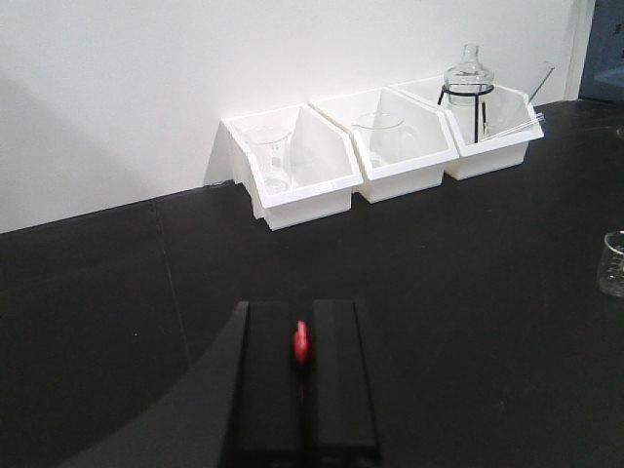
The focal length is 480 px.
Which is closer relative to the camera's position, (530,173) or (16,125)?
(16,125)

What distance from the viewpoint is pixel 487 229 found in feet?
2.140

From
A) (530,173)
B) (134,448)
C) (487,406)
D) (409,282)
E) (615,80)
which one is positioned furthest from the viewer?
(615,80)

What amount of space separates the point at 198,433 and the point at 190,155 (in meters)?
0.775

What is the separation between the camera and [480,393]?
1.410 ft

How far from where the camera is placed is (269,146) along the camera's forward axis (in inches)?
30.73

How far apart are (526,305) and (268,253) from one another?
315mm

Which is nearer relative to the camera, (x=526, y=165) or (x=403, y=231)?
(x=403, y=231)

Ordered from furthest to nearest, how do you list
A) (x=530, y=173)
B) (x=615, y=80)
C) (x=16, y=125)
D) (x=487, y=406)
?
(x=615, y=80) > (x=530, y=173) > (x=16, y=125) > (x=487, y=406)

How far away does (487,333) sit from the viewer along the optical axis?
490 millimetres

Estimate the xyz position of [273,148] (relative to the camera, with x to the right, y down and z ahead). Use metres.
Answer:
(-0.045, -0.105, 0.788)

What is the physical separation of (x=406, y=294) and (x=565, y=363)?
167mm

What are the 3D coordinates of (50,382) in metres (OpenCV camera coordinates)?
(-0.251, 0.170, 0.485)

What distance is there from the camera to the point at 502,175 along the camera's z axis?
77.9 cm

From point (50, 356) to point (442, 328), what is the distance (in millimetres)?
415

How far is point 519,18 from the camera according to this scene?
0.931 m

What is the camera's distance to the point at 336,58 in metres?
0.834

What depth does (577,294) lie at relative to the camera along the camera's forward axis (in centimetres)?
52.8

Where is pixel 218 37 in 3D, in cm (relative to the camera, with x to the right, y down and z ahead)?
(-12.7, -27.0, 74.7)

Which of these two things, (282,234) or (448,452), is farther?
(282,234)

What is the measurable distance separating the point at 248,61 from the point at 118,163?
0.265 meters

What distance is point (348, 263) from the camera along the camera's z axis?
0.612m

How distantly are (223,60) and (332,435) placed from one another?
75.2 cm
